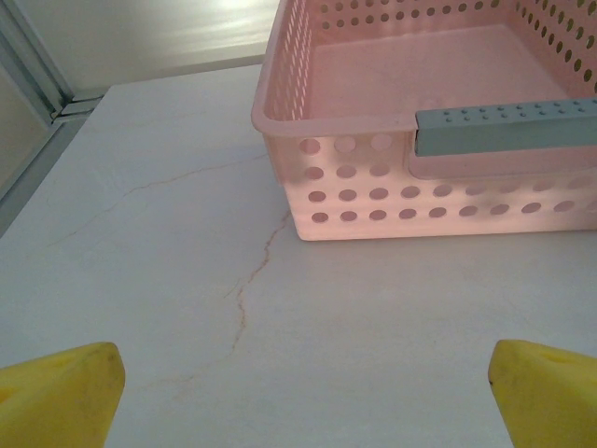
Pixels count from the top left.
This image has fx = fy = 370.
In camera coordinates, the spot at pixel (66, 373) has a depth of 75 mm.
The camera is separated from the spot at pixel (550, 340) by 155 mm.
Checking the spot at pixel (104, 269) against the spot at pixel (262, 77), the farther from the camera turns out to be the spot at pixel (104, 269).
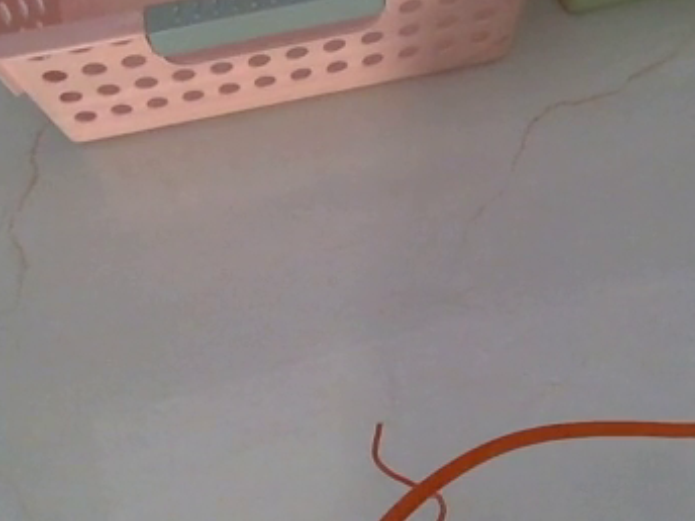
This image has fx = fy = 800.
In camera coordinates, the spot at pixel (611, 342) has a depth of 298 mm.
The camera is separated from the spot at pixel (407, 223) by 320 mm.
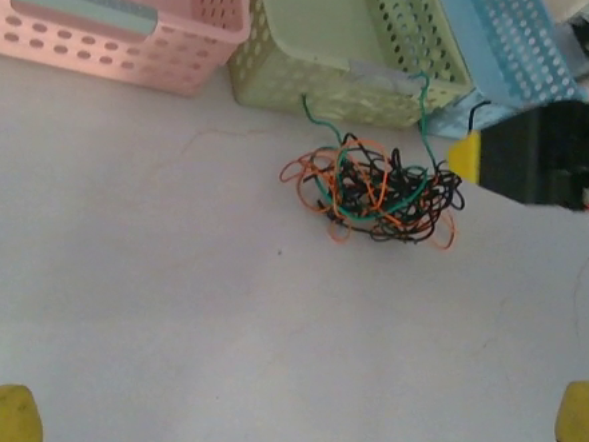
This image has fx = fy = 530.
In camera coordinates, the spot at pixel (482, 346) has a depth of 458 mm.
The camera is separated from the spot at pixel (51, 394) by 279 mm.
